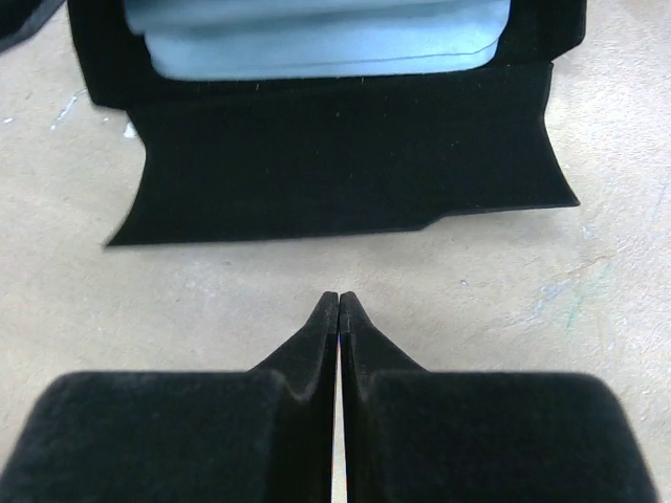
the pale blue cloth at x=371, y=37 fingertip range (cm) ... 10
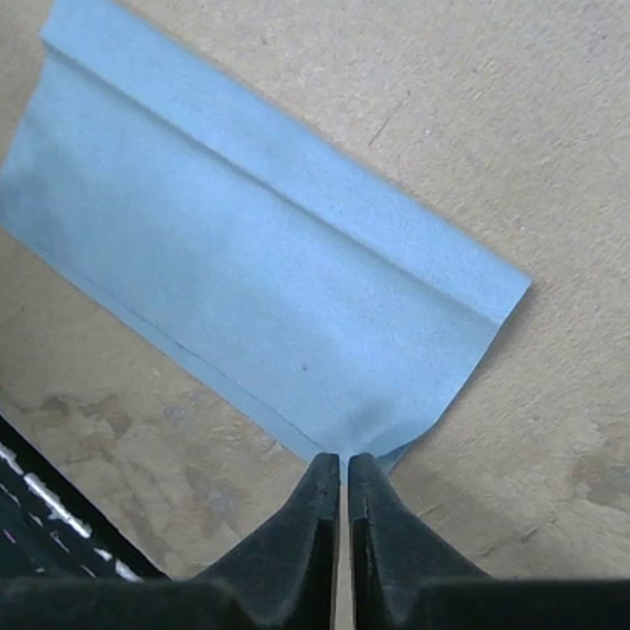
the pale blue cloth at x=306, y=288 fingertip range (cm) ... 5
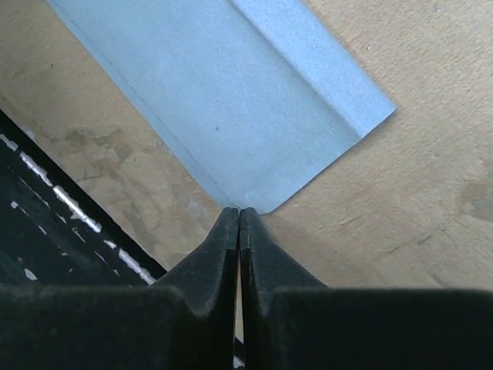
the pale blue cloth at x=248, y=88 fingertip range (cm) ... 5
